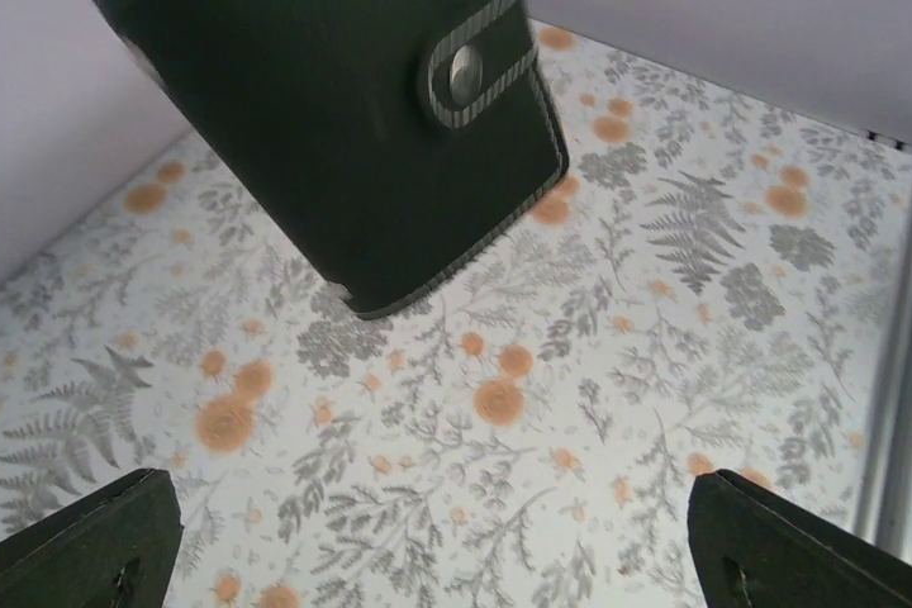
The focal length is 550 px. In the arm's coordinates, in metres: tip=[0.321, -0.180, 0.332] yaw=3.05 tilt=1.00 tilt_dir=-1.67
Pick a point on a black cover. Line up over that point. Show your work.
Black cover: at (393, 176)
Going straight down, the gripper lands: below the image
Error right in the image ≈ -0.010 m
Error up in the image ≈ 0.076 m
Image right, in the arm's axes = (cos(yaw), sin(yaw)) = (cos(3.05), sin(3.05)) = (-0.996, 0.091)
Image up, in the arm's axes = (-sin(yaw), cos(yaw)) = (-0.091, -0.996)
Move = error right * image right + error up * image up = -0.010 * (-0.996, 0.091) + 0.076 * (-0.091, -0.996) = (0.003, -0.077) m
New position = tip + move = (0.321, -0.180) + (0.003, -0.077) = (0.324, -0.257) m
Length of the move = sqrt(0.003^2 + (-0.077)^2) = 0.077 m
Already lined up (within 0.02 m)? 0.077 >= 0.02, so no
